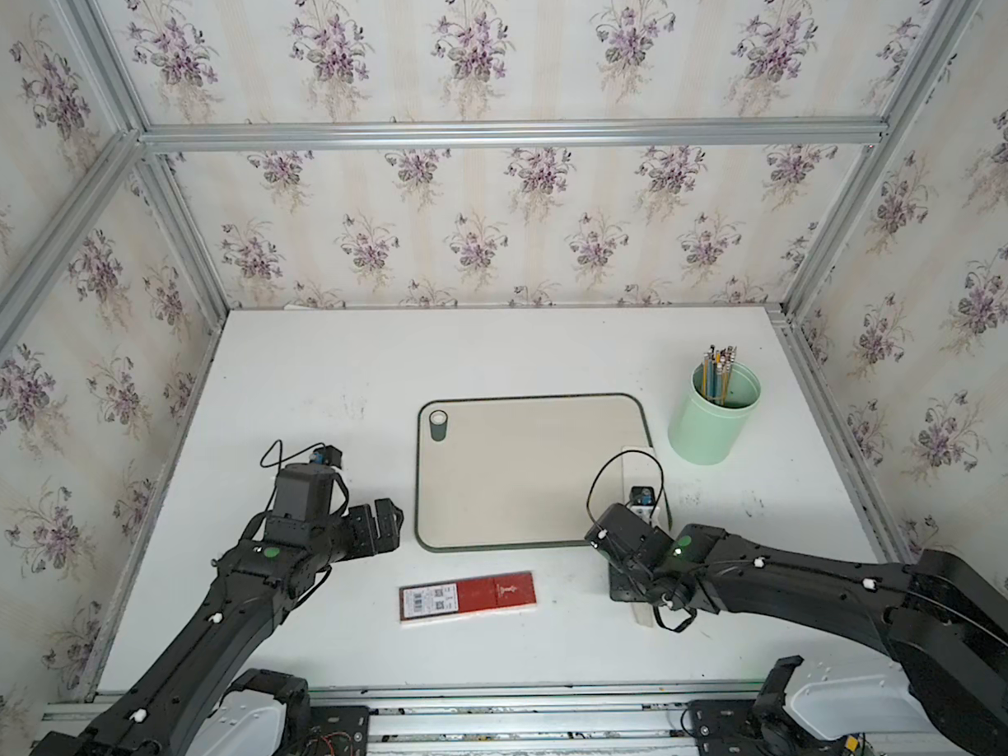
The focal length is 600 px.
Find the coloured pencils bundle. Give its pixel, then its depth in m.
(717, 362), 0.907 m
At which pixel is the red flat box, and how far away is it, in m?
(483, 596), 0.848 m
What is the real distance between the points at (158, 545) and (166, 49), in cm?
74.2
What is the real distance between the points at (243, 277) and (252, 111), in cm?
36.1
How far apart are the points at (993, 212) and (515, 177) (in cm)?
70.0
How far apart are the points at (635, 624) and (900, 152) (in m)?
0.856
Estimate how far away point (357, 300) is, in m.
1.249
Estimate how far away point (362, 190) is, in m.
1.081
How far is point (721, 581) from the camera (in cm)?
57.8
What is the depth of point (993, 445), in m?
0.830
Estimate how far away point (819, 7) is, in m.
0.857
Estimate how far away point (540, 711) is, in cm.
77.7
